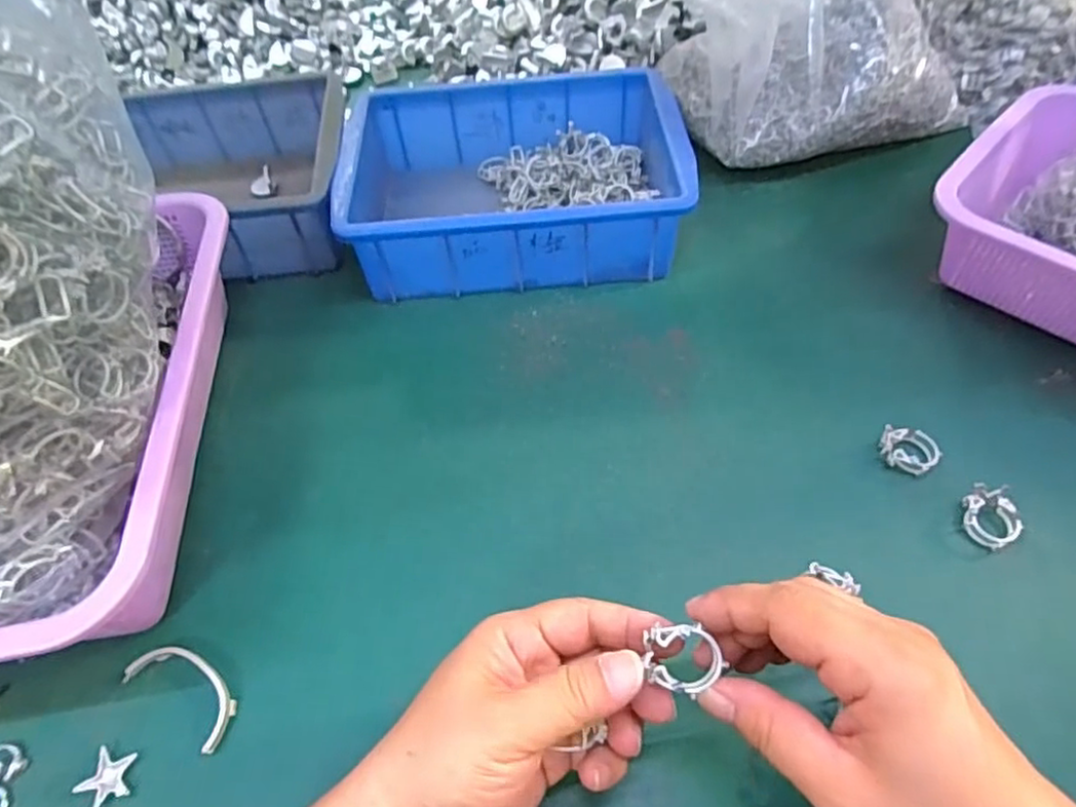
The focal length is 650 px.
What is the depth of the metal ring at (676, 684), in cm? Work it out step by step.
Endpoints: (643, 663), (728, 663)
True size ≈ 3.2 cm
Apparent size = 728 − 643 = 85 px
Depth = focal length × true size / apparent size = 650 × 3.2 / 85 = 24.5 cm
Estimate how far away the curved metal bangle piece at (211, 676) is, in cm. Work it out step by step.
Endpoints: (129, 663), (220, 744)
True size ≈ 5.9 cm
Apparent size = √((220 − 129)² + (744 − 663)²) = 122 px
Depth = focal length × true size / apparent size = 650 × 5.9 / 122 = 31.4 cm
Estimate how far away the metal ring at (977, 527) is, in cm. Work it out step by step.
Endpoints: (992, 488), (992, 551)
True size ≈ 3.4 cm
Apparent size = 551 − 488 = 63 px
Depth = focal length × true size / apparent size = 650 × 3.4 / 63 = 35.1 cm
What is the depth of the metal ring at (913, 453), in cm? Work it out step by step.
Endpoints: (879, 439), (940, 460)
True size ≈ 3.7 cm
Apparent size = √((940 − 879)² + (460 − 439)²) = 65 px
Depth = focal length × true size / apparent size = 650 × 3.7 / 65 = 37.0 cm
